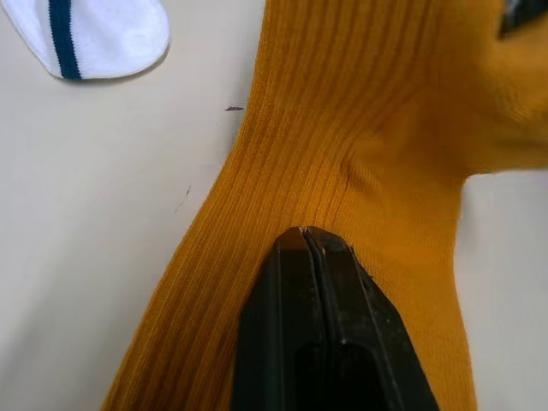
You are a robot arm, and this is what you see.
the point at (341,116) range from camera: 107 mm
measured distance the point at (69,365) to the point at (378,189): 98 mm
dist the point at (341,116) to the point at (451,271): 62 mm
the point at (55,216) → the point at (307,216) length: 78 mm
